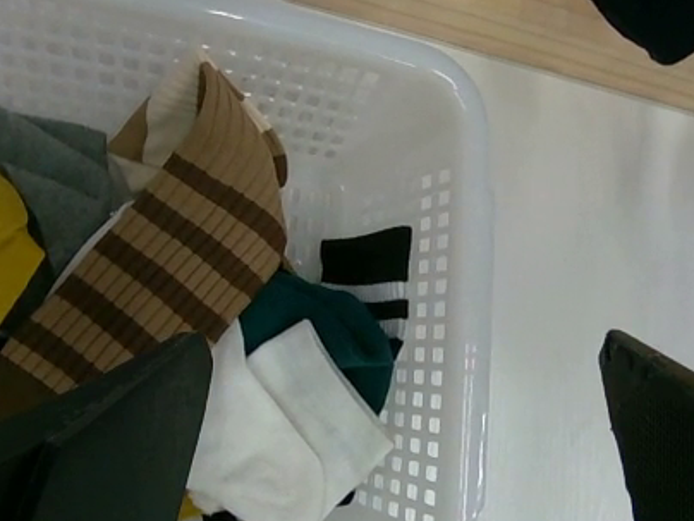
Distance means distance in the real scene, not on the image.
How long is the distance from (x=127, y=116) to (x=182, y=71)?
2.00 inches

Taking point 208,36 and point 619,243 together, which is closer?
point 208,36

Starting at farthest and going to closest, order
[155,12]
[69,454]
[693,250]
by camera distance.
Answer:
[693,250], [155,12], [69,454]

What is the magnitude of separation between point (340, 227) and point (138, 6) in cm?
15.6

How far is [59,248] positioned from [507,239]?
253 mm

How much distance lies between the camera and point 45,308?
0.301 meters

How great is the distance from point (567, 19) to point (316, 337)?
0.239 metres

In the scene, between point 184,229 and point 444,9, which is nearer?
point 184,229

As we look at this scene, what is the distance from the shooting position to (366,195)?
36.7 centimetres

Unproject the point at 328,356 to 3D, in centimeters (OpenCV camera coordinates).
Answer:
(-0.8, 4.5, 31.8)

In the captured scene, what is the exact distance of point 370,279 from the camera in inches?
13.27

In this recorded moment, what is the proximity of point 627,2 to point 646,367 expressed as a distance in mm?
234

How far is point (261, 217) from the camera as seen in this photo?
320mm

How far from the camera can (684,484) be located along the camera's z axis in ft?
0.330

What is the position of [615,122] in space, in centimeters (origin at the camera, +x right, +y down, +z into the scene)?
(18.5, -9.5, 45.0)

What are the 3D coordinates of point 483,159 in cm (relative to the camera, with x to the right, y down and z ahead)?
(6.2, -4.6, 30.2)

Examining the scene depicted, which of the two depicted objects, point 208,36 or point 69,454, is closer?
point 69,454

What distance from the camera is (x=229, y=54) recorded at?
294mm

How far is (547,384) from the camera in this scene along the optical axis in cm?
41.1

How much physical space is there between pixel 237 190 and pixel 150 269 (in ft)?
0.175

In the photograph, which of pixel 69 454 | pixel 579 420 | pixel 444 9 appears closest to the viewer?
pixel 69 454

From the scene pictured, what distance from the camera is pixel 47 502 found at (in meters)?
0.087

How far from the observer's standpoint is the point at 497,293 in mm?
409
